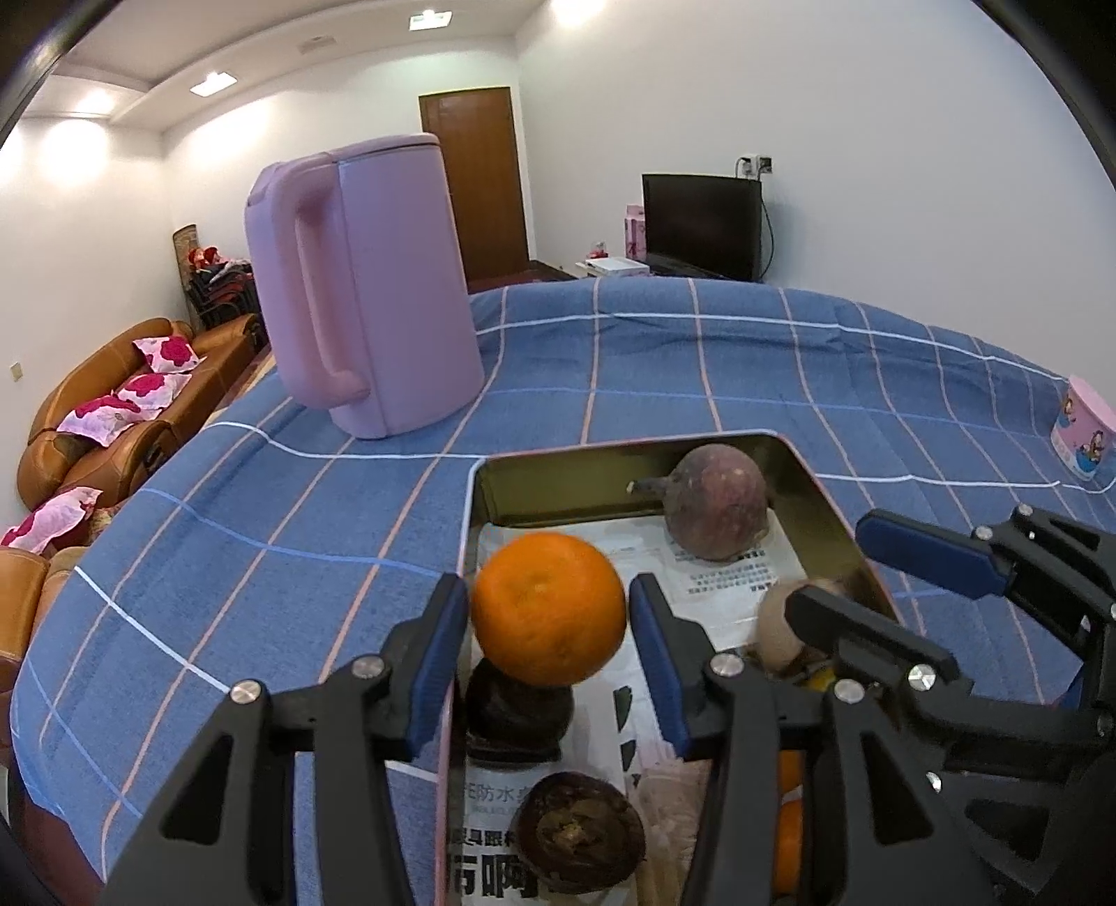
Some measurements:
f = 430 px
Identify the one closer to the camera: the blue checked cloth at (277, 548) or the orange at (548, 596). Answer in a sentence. Of the blue checked cloth at (277, 548) and the orange at (548, 596), the shallower in depth is the orange.
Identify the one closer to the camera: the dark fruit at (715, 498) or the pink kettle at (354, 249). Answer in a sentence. Of the dark fruit at (715, 498) and the pink kettle at (354, 249), the shallower in depth is the dark fruit.
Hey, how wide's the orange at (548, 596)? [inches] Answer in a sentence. A grasp on the orange at (548, 596) requires a jaw opening of about 1.6in.
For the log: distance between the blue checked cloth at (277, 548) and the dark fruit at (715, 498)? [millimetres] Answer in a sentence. Going straight from the blue checked cloth at (277, 548) to the dark fruit at (715, 498) covers 235mm.
